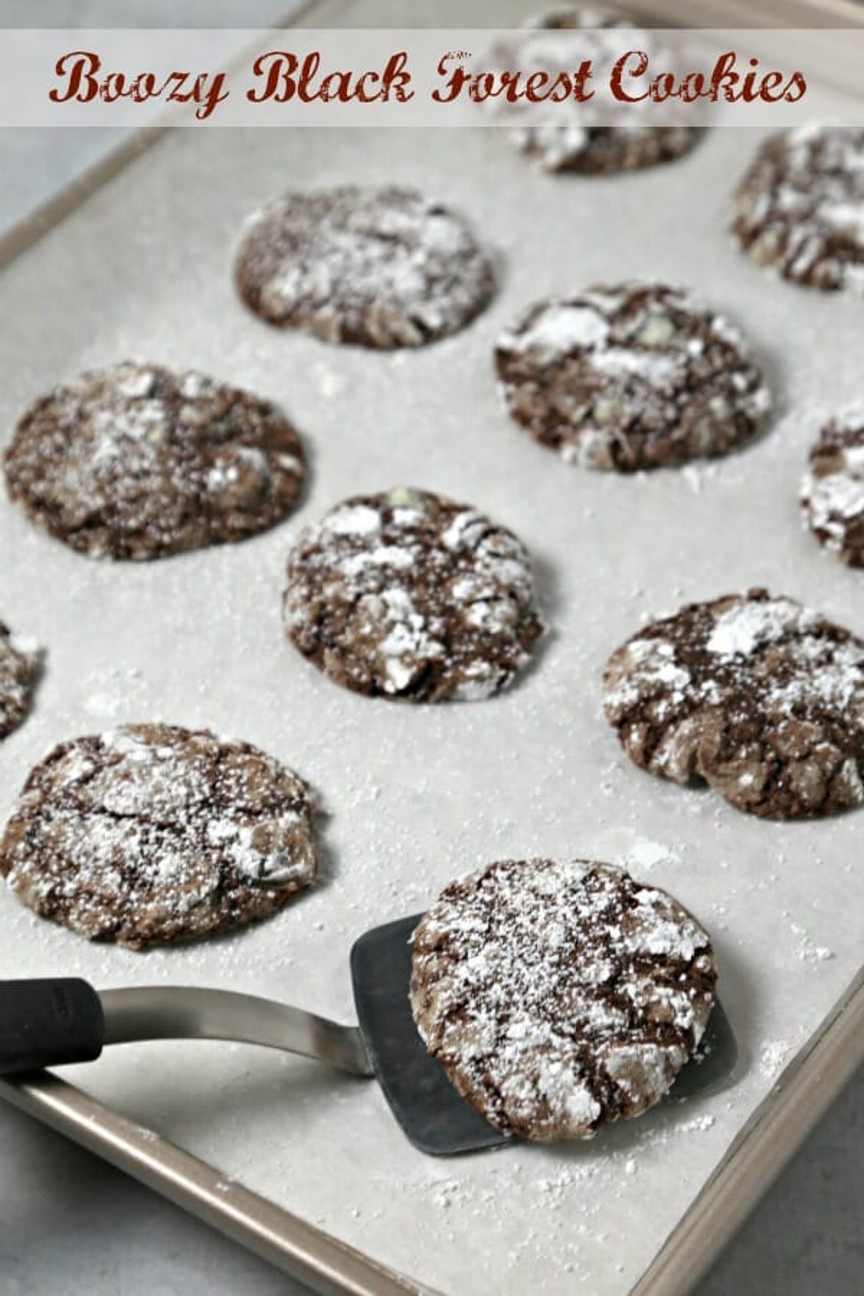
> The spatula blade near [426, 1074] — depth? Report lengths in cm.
It's roughly 61.5 centimetres from the lens.
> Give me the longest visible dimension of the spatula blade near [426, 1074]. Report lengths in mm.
87 millimetres, roughly.
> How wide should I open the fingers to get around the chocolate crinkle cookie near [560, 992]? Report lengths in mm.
Somewhere near 71 millimetres.
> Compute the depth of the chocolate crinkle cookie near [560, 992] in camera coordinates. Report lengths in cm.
That's 61.3 centimetres.
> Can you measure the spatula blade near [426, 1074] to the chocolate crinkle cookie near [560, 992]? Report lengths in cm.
It comes to 3.8 centimetres.
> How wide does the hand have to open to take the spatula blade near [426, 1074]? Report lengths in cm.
About 5.9 centimetres.
